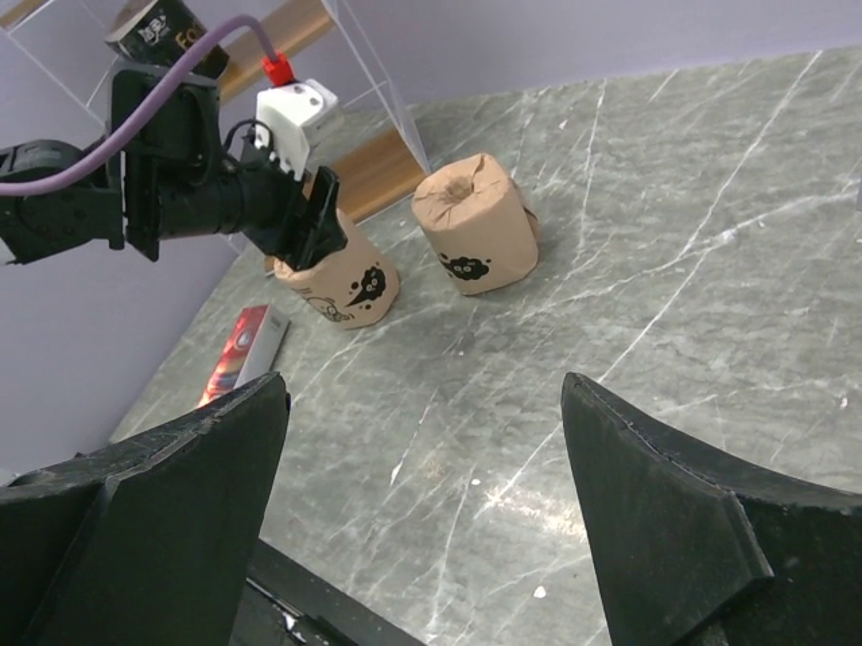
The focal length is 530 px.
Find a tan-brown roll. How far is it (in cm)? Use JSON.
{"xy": [480, 229], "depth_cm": 52.2}
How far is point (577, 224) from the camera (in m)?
0.596
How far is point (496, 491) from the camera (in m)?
0.463
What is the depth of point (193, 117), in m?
0.363
